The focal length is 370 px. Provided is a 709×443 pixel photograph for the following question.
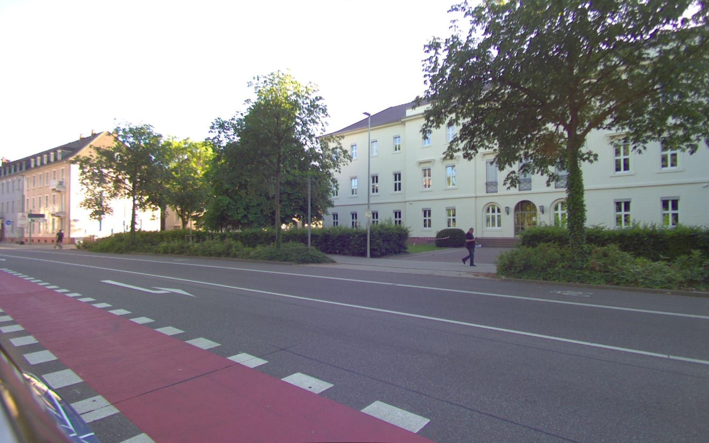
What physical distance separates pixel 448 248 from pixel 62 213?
5314 cm

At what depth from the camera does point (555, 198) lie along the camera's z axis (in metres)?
29.7

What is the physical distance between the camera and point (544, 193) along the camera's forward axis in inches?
1189

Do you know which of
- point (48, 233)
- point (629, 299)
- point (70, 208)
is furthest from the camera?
point (48, 233)

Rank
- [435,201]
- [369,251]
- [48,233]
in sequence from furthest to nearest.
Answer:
[48,233] → [435,201] → [369,251]

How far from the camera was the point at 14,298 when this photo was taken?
8240 millimetres

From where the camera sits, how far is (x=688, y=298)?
827 cm

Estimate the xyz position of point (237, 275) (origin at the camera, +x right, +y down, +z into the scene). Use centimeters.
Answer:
(-393, 190, 1296)

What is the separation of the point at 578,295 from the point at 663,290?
252 cm

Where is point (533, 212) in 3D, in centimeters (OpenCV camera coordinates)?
(1546, -67, 3093)

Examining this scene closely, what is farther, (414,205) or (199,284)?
(414,205)

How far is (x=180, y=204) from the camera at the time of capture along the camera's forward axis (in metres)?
24.8

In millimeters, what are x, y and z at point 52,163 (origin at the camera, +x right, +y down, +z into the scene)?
(-45067, -8432, 56026)

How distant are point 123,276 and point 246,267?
206 inches

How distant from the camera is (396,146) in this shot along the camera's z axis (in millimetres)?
40306

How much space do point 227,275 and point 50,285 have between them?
15.8ft

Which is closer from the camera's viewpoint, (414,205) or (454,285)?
(454,285)

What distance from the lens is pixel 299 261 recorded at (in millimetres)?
18012

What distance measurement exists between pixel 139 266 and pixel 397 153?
2911cm

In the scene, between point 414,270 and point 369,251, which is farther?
point 369,251

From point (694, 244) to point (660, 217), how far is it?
14858 mm

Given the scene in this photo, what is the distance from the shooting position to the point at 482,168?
33642 millimetres

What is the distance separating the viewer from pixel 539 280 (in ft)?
36.5
